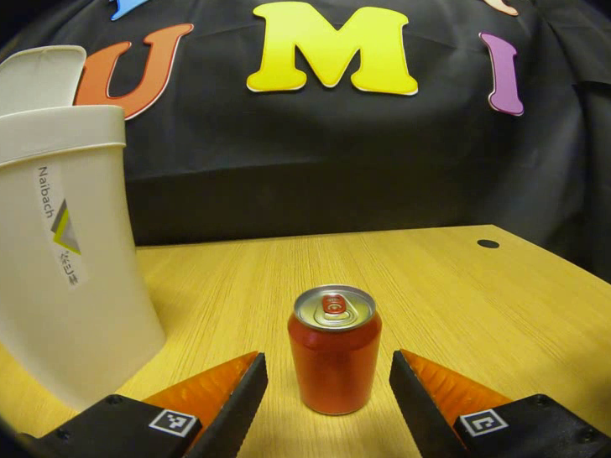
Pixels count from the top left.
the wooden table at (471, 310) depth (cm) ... 28.2
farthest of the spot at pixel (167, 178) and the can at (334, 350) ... spot at pixel (167, 178)
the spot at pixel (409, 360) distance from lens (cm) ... 11.7
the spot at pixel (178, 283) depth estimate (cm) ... 40.7
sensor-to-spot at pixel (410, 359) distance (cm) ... 11.7
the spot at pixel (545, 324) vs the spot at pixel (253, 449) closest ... spot at pixel (253, 449)
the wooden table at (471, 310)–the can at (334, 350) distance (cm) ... 24.5
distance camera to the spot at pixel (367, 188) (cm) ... 53.6
